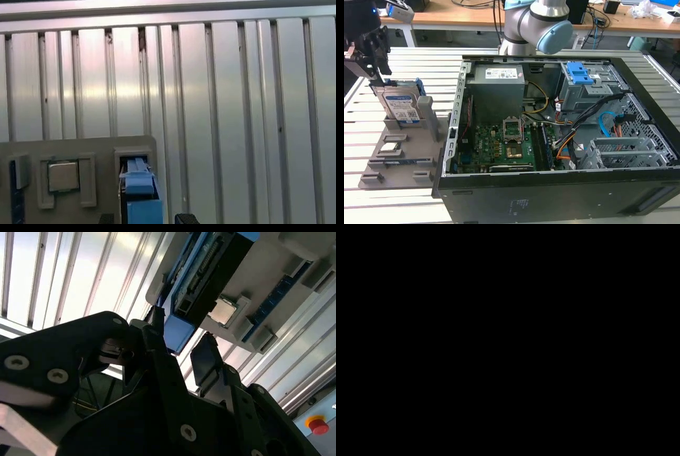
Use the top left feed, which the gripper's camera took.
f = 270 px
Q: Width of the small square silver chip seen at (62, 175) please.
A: roughly 1.3 in
